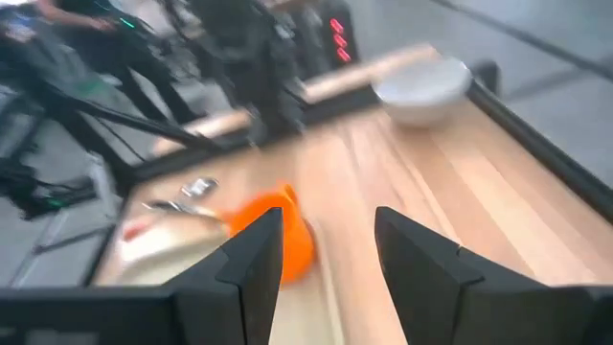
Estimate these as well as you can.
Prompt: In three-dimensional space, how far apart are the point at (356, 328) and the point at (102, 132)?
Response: Somewhere around 61.1 cm.

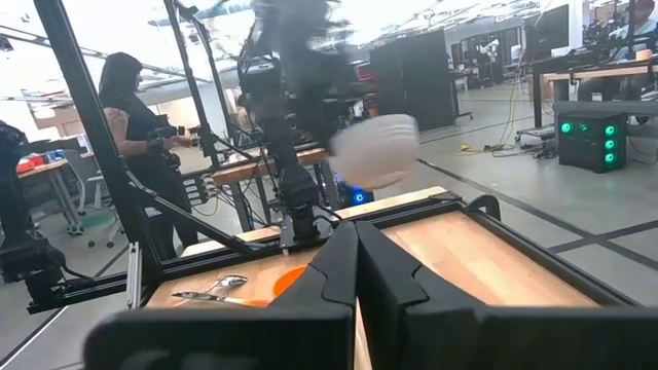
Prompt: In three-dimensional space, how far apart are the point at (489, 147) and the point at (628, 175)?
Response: Somewhere around 184.1 cm.

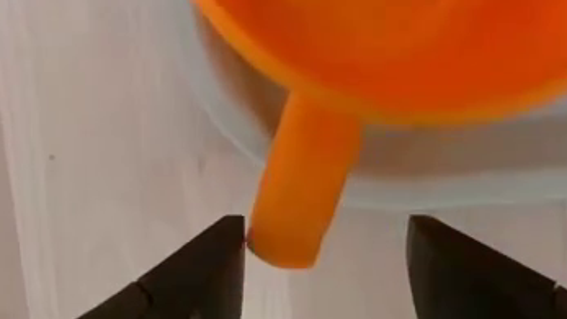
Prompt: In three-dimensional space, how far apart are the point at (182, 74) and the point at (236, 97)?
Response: Somewhere around 1.9 cm.

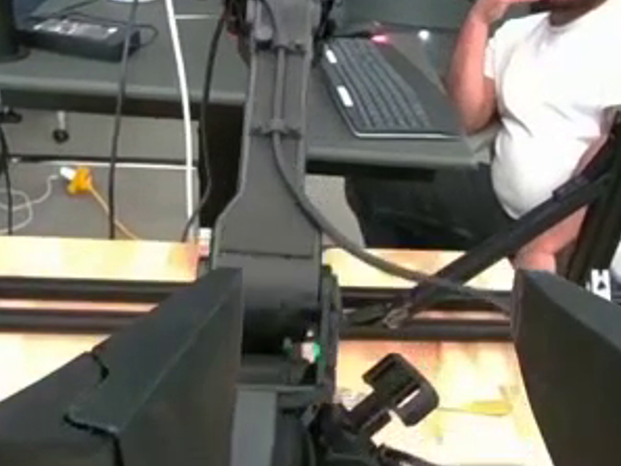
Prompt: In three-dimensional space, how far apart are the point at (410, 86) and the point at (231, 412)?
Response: Somewhere around 116.2 cm.

